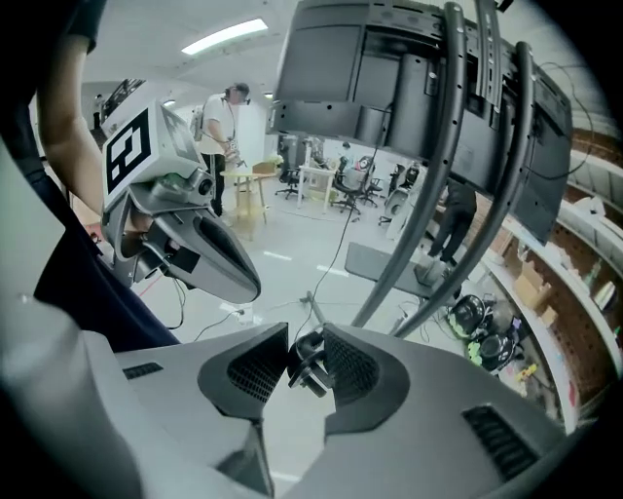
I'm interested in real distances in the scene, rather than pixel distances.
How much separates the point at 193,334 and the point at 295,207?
2.49 meters

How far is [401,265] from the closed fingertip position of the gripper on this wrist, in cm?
37.6

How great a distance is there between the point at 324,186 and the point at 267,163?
211.5 cm

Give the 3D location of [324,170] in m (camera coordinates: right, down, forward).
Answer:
(0.286, -1.330, 2.295)

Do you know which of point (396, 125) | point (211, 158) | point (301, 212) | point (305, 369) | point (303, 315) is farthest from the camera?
point (301, 212)

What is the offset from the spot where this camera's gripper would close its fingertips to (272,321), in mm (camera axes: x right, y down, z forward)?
(-234, 433, 830)

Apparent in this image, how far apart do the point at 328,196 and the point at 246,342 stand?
2630mm

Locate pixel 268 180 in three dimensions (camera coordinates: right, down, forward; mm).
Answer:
(-1184, -2071, 4149)

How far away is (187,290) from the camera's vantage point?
964 millimetres

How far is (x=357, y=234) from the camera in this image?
86.11 inches

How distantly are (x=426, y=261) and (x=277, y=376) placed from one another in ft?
2.10

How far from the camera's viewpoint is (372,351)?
60 millimetres

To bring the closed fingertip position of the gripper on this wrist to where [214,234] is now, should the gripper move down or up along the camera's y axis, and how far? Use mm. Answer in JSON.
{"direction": "up", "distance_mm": 69}

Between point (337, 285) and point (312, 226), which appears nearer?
point (337, 285)

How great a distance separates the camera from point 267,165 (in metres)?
1.37

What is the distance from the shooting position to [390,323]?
3.343ft

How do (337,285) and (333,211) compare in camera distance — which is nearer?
(337,285)

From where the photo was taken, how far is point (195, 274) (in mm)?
98

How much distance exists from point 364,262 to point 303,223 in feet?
5.73

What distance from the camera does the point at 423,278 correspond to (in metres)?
0.48

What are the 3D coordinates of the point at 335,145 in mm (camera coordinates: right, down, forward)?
(822, -3072, 3820)

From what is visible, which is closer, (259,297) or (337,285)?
(259,297)

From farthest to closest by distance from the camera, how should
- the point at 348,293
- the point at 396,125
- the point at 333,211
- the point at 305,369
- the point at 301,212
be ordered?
1. the point at 333,211
2. the point at 301,212
3. the point at 348,293
4. the point at 396,125
5. the point at 305,369

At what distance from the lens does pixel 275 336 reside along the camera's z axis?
90 millimetres

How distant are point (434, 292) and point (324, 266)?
110.6cm

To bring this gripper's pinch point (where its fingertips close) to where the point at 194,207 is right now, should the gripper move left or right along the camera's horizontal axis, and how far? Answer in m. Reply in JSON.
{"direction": "left", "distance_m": 0.106}

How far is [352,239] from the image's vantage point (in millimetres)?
2032
